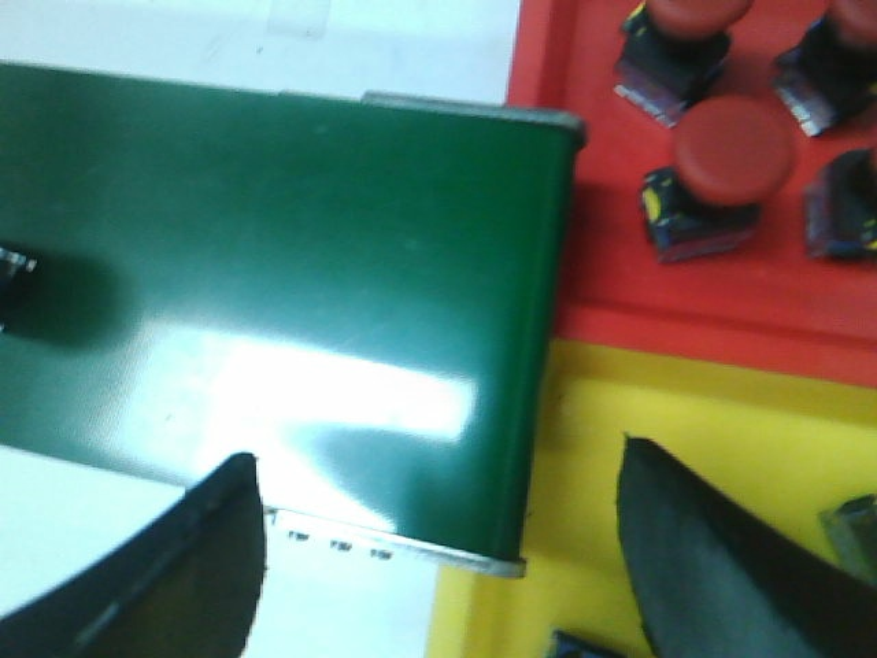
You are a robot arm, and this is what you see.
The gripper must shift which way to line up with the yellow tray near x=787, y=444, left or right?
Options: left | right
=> right
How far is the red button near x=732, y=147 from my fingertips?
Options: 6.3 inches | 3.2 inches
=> 6.3 inches
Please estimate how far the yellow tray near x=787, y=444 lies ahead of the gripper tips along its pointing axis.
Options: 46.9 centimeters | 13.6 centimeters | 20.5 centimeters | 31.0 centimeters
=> 13.6 centimeters
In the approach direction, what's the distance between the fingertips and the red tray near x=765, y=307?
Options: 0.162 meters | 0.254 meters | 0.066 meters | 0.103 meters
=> 0.162 meters
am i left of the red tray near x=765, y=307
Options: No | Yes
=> Yes
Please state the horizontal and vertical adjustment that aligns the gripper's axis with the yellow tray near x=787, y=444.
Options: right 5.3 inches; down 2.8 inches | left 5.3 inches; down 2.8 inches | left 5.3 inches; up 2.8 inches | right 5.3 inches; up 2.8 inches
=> right 5.3 inches; down 2.8 inches
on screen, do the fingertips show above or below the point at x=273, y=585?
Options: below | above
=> above
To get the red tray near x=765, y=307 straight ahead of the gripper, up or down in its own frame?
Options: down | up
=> down
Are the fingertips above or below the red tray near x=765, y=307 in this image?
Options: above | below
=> below
